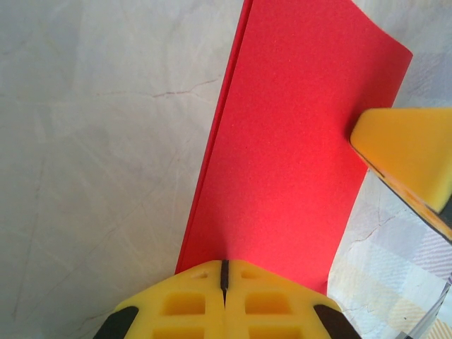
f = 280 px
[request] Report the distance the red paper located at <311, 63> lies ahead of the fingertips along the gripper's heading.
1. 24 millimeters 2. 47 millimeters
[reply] 1
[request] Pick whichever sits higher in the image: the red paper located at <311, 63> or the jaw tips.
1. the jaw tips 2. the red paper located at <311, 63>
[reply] 2
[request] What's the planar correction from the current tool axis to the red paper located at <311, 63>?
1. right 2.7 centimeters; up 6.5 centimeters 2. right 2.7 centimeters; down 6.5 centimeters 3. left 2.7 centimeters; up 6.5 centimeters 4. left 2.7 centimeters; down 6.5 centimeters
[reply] 1
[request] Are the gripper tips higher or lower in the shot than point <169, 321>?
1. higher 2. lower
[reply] 1
